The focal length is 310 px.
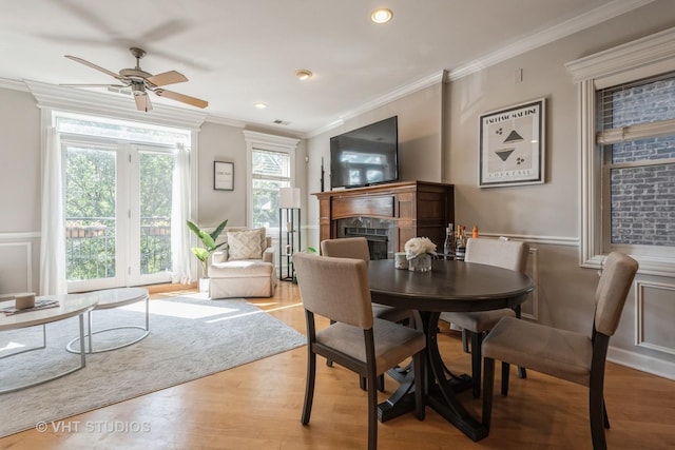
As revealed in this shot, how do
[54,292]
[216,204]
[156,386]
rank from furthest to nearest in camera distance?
[216,204] > [54,292] > [156,386]

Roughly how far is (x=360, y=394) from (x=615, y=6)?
10.5ft

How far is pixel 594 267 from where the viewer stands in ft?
7.72

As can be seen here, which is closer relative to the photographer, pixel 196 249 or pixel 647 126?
pixel 647 126

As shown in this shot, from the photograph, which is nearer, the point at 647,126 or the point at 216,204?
the point at 647,126

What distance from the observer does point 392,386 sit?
1989 millimetres

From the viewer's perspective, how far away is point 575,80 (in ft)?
8.01

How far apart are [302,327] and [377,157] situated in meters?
2.13

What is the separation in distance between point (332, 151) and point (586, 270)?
3.26 m

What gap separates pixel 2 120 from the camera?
3.58 metres

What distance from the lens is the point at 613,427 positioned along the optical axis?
5.23ft

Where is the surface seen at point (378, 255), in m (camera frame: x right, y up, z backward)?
(0.51, -0.38, -3.92)

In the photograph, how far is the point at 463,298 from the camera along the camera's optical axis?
4.25 feet

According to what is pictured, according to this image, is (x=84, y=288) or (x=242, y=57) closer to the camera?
(x=242, y=57)

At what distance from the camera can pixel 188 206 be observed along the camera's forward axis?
15.5 feet

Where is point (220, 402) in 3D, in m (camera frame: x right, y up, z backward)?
(-0.69, -1.04, -1.84)

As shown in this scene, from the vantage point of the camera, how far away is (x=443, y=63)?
3.17 m

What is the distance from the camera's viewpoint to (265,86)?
12.4 ft

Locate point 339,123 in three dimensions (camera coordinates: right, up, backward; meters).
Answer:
(0.03, 1.65, -5.09)

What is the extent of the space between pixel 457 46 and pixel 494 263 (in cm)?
200

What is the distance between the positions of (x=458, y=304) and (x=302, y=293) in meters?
0.75

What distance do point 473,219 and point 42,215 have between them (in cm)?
494

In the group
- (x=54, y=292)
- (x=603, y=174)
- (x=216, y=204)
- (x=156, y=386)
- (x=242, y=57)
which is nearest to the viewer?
(x=156, y=386)
